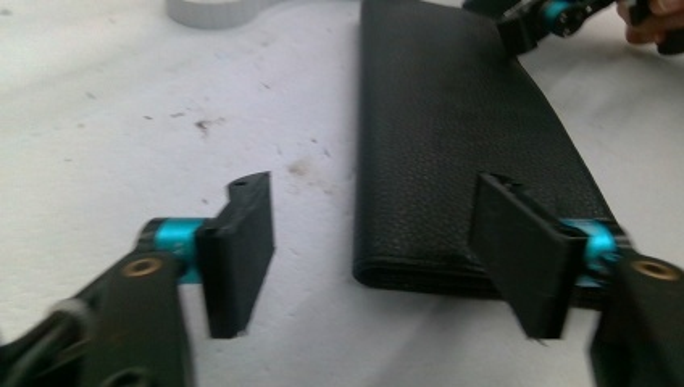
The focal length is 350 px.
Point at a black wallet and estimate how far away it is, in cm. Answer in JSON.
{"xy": [458, 120], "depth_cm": 14.7}
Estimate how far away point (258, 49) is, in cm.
20.5
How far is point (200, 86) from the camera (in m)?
0.179
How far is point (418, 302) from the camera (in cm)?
12.0
